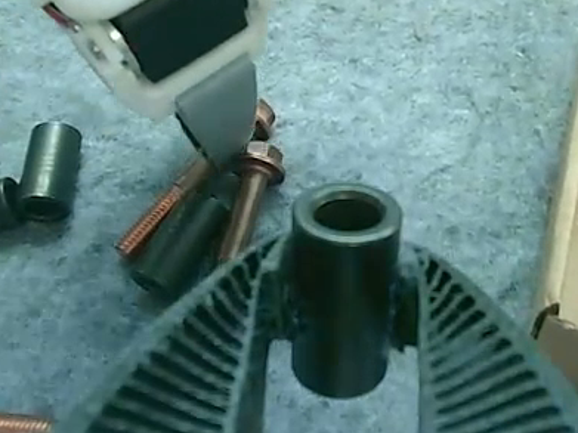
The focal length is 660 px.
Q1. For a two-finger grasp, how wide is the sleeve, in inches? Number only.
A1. 0.7

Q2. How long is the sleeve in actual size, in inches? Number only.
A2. 1.6

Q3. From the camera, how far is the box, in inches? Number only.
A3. 6.9

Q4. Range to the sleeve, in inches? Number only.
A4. 4.4

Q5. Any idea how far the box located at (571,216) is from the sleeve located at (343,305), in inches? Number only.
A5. 3.3

